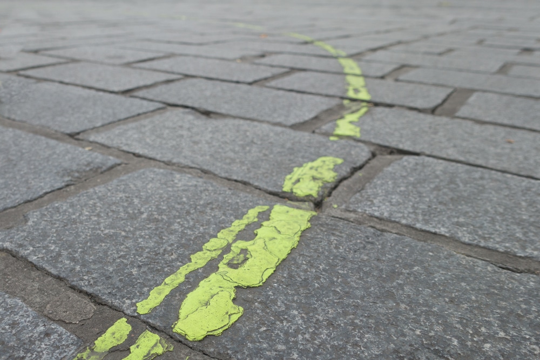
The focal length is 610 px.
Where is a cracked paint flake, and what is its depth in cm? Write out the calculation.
Pixel: (248, 273)
Opposite edges: (182, 334), (302, 210)
Size in pixels = sqrt((302 - 182)^2 + (334 - 210)^2) = 173 px
True size ≈ 8.9 cm
Depth = focal length * true size / size in pixels = 610 * 8.9 / 173 = 31.4 cm
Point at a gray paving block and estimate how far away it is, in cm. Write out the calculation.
Pixel: (230, 144)
Opposite edges: (89, 136), (364, 162)
Size in pixels = sqrt((364 - 89)^2 + (162 - 136)^2) = 276 px
True size ≈ 20.3 cm
Depth = focal length * true size / size in pixels = 610 * 20.3 / 276 = 44.9 cm
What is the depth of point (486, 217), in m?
0.36
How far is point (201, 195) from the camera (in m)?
0.38
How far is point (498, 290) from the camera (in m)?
0.31
